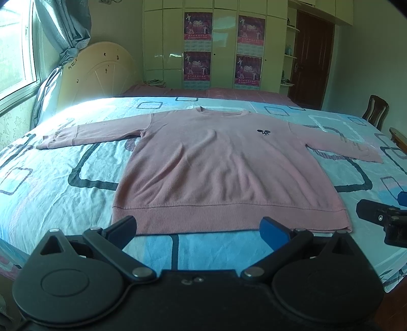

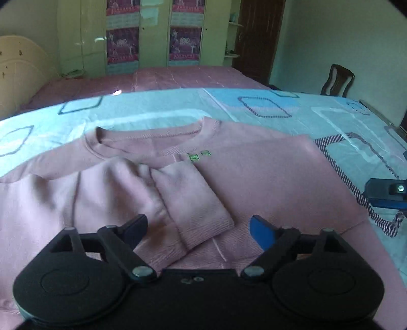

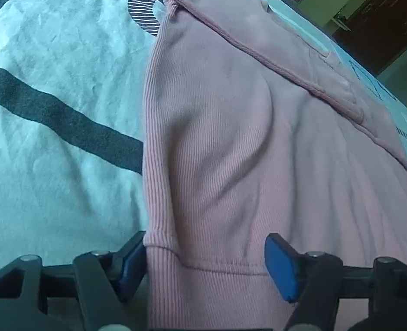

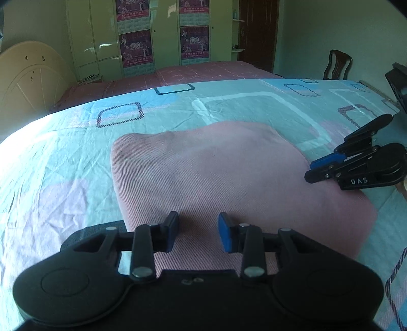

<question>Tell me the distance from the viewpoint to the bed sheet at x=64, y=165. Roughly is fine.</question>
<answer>27 cm</answer>
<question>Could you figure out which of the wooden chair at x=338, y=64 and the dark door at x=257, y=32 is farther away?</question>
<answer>The dark door</answer>
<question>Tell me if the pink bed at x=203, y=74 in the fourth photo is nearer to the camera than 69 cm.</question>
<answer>Nope</answer>
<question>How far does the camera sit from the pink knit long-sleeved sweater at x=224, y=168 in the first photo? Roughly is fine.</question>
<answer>43 cm</answer>
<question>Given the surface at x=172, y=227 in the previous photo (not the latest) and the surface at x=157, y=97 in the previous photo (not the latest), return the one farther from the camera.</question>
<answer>The surface at x=157, y=97 in the previous photo (not the latest)</answer>
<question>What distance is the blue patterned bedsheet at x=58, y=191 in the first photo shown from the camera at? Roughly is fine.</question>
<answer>34 cm</answer>
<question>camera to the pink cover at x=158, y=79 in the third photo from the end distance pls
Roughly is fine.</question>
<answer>126 cm</answer>
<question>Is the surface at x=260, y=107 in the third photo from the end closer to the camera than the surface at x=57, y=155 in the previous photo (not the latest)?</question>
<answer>Nope</answer>
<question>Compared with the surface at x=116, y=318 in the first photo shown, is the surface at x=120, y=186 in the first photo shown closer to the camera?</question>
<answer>Nope</answer>
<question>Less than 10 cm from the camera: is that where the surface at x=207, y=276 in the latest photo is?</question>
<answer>Yep</answer>
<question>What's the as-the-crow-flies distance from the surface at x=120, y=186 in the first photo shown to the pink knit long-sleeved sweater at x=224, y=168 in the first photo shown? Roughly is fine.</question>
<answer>23 cm</answer>
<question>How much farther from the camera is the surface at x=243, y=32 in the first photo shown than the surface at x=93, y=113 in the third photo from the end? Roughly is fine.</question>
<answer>180 cm</answer>
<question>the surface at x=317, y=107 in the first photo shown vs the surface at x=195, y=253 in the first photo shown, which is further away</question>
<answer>The surface at x=317, y=107 in the first photo shown</answer>
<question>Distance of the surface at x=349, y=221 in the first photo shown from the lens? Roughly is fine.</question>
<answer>29 cm</answer>
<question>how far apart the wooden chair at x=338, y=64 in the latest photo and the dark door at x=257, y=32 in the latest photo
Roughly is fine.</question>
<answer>154 cm</answer>
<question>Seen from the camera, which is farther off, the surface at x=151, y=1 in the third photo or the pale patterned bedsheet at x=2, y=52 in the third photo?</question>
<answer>The surface at x=151, y=1 in the third photo</answer>
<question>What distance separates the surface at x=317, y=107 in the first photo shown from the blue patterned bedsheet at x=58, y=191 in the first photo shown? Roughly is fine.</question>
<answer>420 cm</answer>
